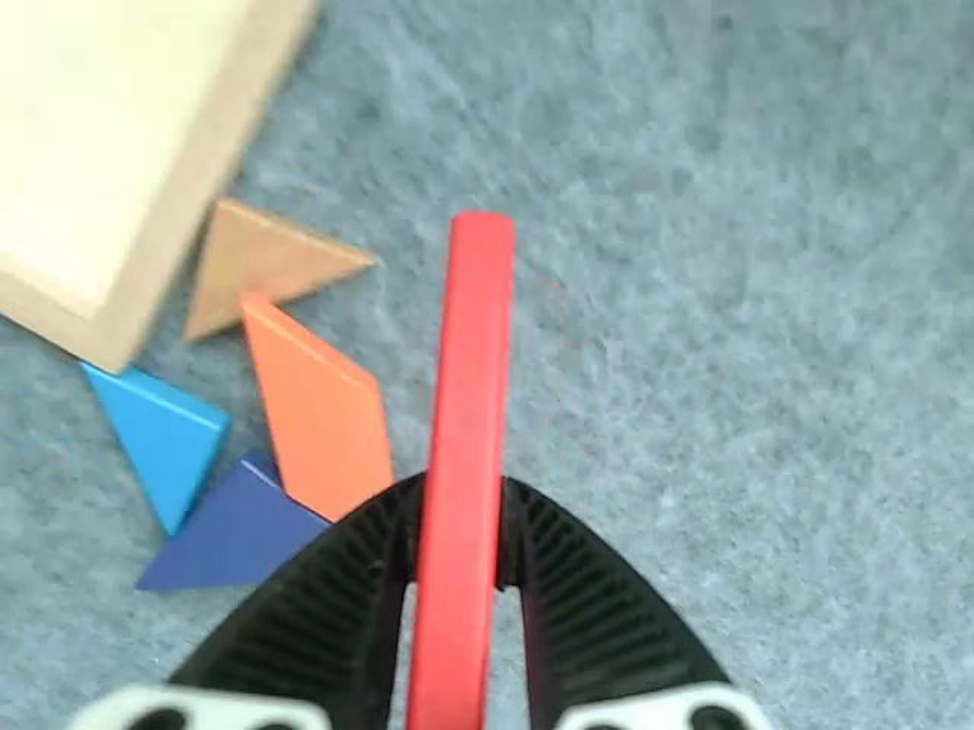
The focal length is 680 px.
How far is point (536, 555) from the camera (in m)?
0.103
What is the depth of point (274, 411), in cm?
15.7
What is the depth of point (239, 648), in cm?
8.1
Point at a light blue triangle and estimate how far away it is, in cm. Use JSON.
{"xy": [171, 434], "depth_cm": 16.3}
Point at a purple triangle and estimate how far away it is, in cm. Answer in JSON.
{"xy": [248, 528], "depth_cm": 17.1}
